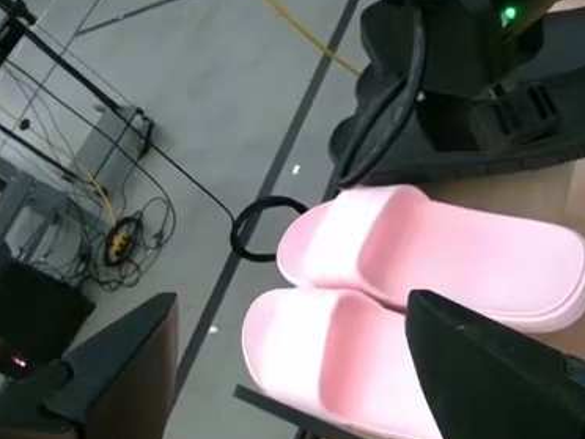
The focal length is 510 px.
Hey, is the pink slide at pixel (x=305, y=318) within 50 centimeters of your fingertips right now?
Answer: yep
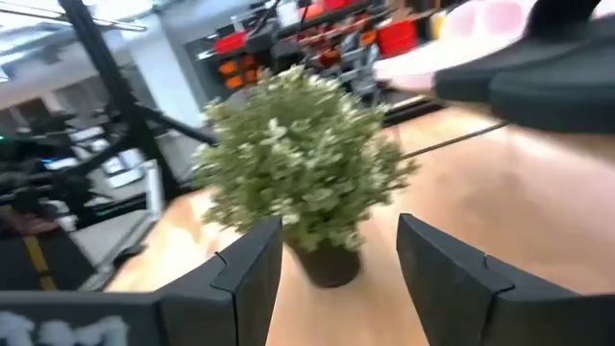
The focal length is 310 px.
Hey, is the black slide at pixel (x=553, y=96) within 30 centimeters of your fingertips right now?
Answer: yep
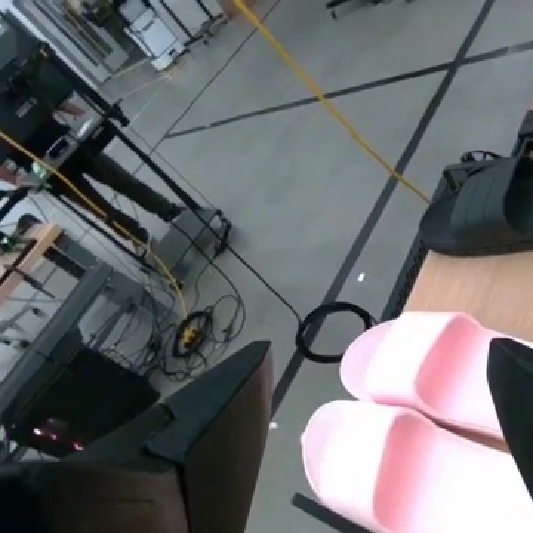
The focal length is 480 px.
Hey, is the pink slide at pixel (x=415, y=360) within 20 centimeters of your fingertips right now?
Answer: nope
